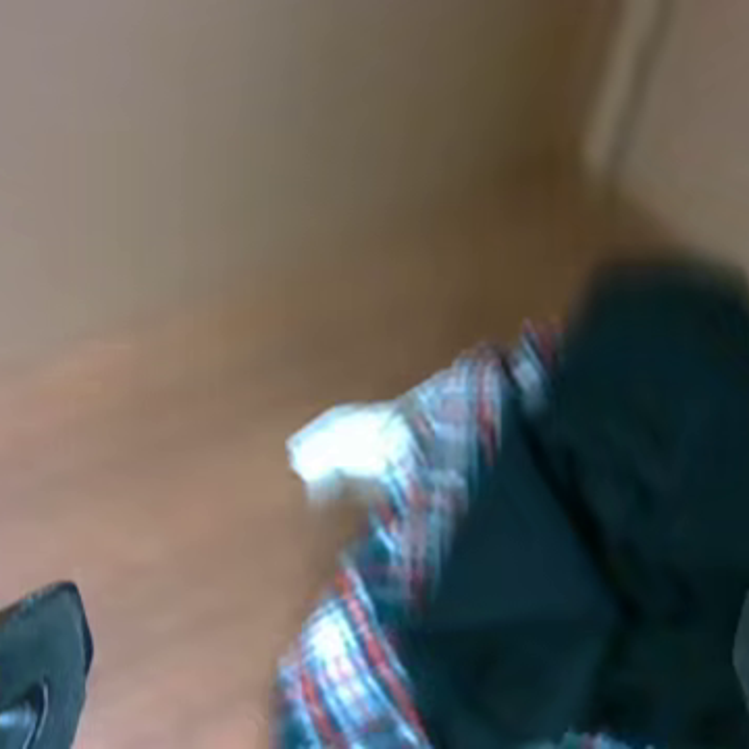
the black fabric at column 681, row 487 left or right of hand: Right.
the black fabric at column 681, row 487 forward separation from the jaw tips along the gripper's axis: 197 mm.
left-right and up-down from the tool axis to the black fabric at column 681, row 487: 118 mm to the right, then 111 mm down.
